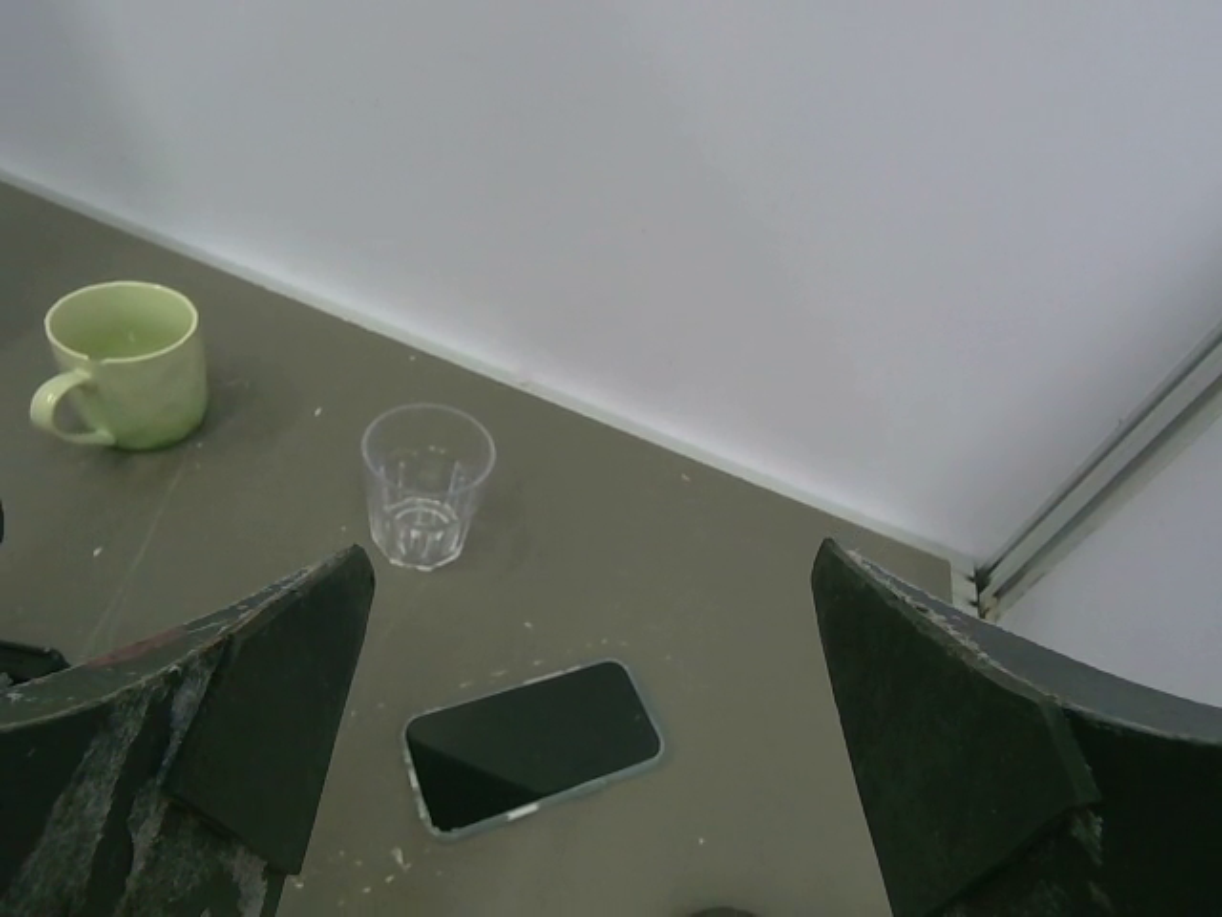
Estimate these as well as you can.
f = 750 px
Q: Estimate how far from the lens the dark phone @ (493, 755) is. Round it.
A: 17 inches.
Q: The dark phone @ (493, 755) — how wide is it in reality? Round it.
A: 3 inches.
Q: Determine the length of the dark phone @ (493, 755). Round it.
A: 6 inches.
